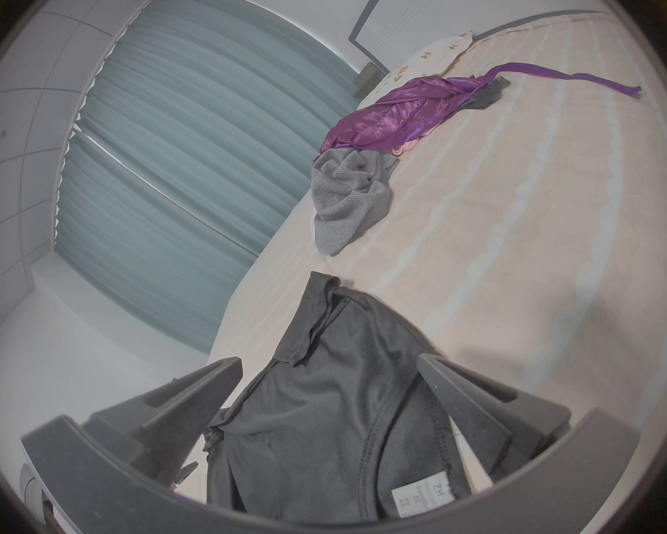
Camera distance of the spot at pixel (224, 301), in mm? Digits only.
1756

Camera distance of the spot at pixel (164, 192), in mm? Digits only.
1185

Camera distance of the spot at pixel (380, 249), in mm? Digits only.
248

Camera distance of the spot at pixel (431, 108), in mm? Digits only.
285

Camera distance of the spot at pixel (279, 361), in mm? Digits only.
279

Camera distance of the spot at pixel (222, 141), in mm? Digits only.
1143

